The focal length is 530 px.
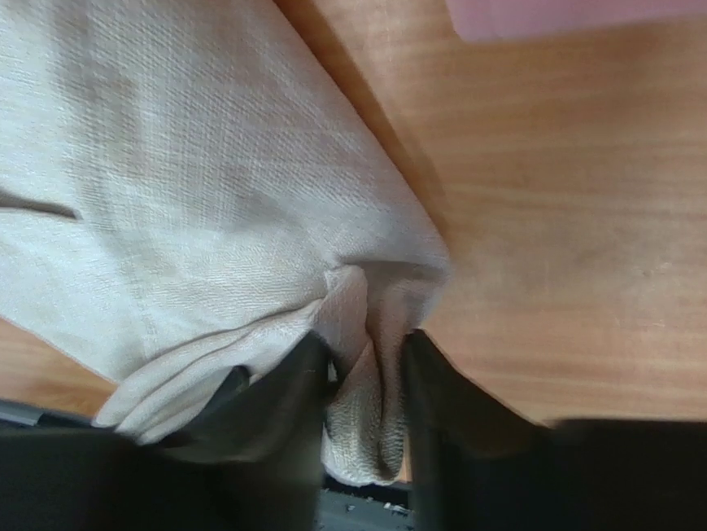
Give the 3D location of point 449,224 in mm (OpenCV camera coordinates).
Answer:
(25, -11, 135)

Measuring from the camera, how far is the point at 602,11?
0.086m

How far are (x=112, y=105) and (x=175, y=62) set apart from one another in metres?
0.026

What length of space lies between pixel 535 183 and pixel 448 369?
4.7cm

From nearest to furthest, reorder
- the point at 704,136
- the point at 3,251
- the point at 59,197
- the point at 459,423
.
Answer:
the point at 459,423
the point at 704,136
the point at 59,197
the point at 3,251

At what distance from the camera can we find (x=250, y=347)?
0.192m

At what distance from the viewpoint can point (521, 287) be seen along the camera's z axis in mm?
144

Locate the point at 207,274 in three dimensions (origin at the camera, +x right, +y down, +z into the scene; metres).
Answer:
(-0.048, 0.003, 0.176)

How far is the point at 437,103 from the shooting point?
0.111 meters

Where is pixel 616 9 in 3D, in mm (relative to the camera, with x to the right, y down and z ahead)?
(43, -42, 85)

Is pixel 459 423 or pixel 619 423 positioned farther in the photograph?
pixel 459 423

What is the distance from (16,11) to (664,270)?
164 millimetres

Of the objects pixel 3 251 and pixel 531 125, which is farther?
pixel 3 251

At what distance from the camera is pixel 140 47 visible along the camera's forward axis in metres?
0.120

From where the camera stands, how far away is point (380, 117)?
118 millimetres

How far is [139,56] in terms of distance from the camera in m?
0.122

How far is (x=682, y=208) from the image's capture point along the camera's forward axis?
110mm

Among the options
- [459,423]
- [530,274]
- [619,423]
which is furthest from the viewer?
[530,274]

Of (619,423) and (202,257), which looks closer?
(619,423)

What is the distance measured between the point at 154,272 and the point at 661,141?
0.517 feet

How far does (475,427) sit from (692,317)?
9.1cm

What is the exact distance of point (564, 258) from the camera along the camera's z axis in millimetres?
131
